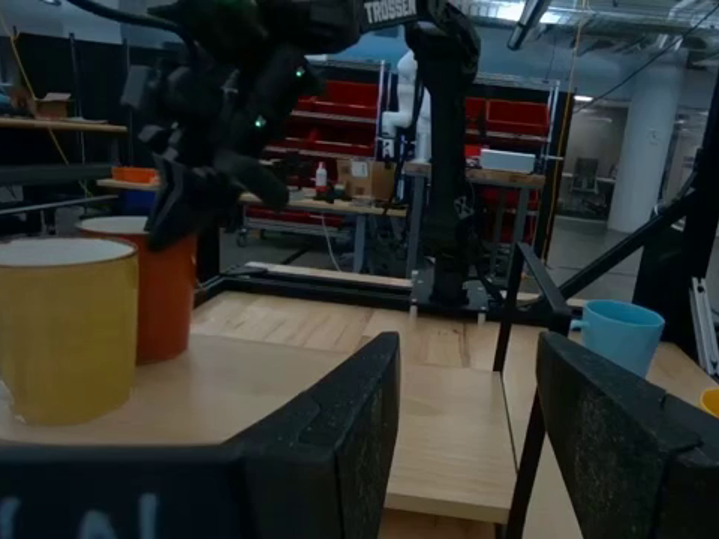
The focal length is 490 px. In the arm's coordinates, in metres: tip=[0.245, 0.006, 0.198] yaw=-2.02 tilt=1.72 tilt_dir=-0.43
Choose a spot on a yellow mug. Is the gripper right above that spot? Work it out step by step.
Yellow mug: pixel (54, 330)
Where the gripper would land: below the picture
Error right in the picture ≈ -0.249 m
Error up in the picture ≈ 0.191 m
Picture right, in the arm's axes = (cos(yaw), sin(yaw)) = (cos(-2.02), sin(-2.02)) = (-0.434, -0.901)
Picture up, in the arm's axes = (-sin(yaw), cos(yaw)) = (0.901, -0.434)
Move = error right * picture right + error up * picture up = -0.249 * (-0.434, -0.901) + 0.191 * (0.901, -0.434) = (0.280, 0.141) m
Target = tip + move = (0.245, 0.006) + (0.280, 0.141) = (0.525, 0.147) m
Distance to move = sqrt(0.280^2 + 0.141^2) = 0.313 m
Lined up (within 0.02 m)? 0.313 >= 0.02, so no
